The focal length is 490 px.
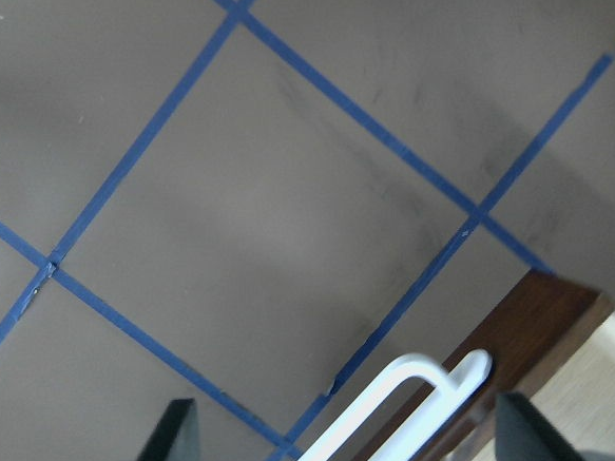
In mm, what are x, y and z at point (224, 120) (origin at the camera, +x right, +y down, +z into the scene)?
(-64, -85, 376)

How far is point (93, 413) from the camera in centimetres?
40.6

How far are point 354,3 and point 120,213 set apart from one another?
0.24 m

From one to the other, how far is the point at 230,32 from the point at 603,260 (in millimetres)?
349

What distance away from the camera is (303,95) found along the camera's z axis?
37.5cm

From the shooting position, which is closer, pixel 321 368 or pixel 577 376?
pixel 577 376

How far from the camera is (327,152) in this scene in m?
0.38

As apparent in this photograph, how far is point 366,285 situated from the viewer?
15.59 inches

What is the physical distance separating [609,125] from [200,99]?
0.32m

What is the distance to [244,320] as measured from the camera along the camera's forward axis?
0.40m

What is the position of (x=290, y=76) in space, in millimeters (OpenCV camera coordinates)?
(-13, -118, 373)

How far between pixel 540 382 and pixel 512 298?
0.343 feet

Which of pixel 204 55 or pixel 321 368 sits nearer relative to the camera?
pixel 204 55

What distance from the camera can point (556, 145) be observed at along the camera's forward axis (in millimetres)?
384

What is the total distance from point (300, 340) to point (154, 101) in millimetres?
221

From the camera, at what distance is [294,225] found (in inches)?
15.29

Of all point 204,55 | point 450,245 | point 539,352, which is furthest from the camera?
point 450,245

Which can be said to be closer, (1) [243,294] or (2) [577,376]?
(2) [577,376]

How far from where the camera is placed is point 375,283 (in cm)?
39.6

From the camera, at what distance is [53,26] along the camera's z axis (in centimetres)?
36.4

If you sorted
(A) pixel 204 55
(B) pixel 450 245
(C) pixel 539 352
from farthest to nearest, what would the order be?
(B) pixel 450 245
(A) pixel 204 55
(C) pixel 539 352

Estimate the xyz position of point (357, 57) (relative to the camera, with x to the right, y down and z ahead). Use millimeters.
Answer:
(38, -133, 372)

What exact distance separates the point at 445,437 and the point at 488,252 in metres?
0.19
